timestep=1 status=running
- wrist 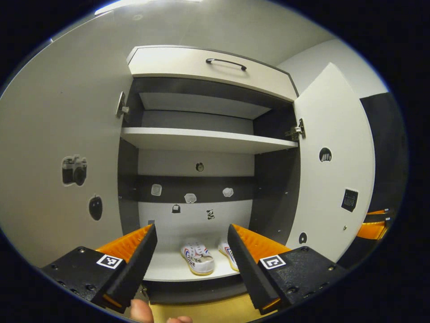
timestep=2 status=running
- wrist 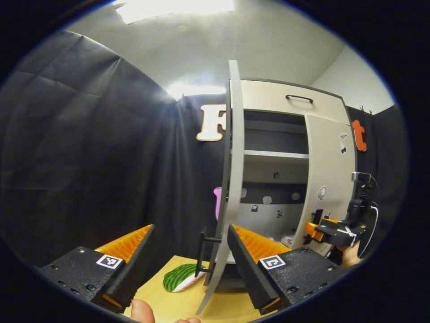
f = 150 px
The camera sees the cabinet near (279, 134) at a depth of 671 millimetres.
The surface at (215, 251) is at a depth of 384 millimetres.
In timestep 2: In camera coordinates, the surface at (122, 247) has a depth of 73 millimetres.
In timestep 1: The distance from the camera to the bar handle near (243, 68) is 316 millimetres.
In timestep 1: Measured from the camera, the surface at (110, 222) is 162 millimetres away.
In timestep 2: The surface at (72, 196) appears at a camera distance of 269 millimetres.
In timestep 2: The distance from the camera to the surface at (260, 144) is 685 millimetres.
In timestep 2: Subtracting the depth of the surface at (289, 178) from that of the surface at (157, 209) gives 97 millimetres.
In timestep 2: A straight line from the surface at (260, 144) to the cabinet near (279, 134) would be 115 millimetres long.
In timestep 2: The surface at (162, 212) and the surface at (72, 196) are 557 millimetres apart.
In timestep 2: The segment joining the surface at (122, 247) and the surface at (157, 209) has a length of 748 millimetres.
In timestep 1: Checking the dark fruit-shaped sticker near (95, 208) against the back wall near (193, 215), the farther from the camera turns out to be the back wall.
